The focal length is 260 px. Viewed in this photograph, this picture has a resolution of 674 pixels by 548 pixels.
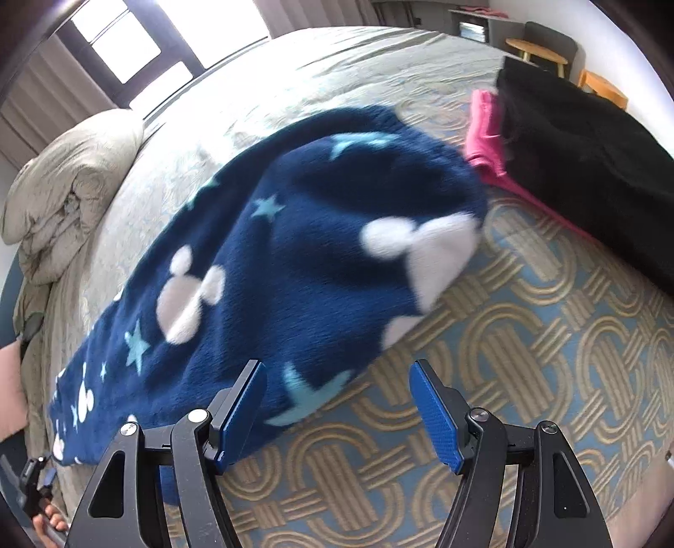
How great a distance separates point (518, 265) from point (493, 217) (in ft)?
0.13

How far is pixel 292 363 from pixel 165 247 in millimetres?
189

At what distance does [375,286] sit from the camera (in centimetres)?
13.8

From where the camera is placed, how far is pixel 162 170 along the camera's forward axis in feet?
1.29

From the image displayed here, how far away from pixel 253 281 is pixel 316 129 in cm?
14.6

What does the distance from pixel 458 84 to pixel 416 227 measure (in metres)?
0.29

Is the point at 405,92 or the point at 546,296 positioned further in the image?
the point at 405,92

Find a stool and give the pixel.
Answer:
[535, 52]

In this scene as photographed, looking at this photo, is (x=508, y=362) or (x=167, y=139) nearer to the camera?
(x=508, y=362)

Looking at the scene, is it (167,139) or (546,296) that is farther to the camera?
(167,139)

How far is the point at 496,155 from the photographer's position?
146 millimetres

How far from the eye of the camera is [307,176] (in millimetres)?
165

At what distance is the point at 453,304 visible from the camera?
0.15 meters

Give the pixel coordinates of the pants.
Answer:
(294, 252)

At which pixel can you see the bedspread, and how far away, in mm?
(526, 358), 127 mm

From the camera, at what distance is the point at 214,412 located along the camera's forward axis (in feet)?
0.24

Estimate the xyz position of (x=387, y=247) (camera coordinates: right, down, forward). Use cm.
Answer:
(2.6, -2.4, 13.3)

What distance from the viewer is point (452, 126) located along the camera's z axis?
0.21m

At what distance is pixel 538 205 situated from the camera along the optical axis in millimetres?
140

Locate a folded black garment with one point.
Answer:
(590, 160)

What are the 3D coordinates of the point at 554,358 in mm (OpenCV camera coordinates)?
(138, 42, 118)
